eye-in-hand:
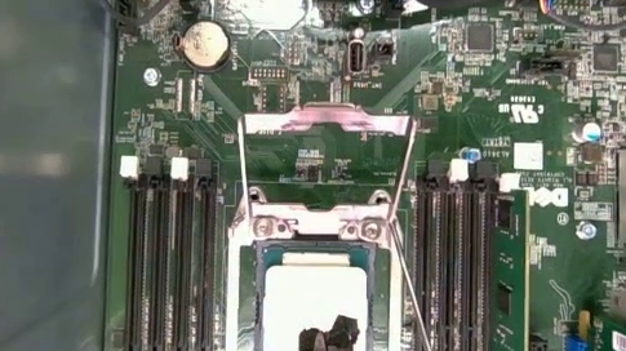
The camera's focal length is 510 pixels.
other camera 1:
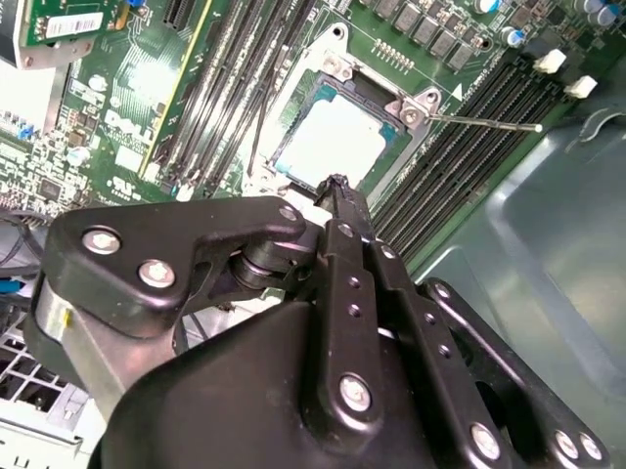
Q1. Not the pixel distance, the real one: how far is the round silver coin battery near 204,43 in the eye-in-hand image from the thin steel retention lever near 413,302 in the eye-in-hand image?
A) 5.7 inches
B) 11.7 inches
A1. A)

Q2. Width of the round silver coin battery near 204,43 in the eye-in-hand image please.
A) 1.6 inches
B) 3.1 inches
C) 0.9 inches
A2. C)

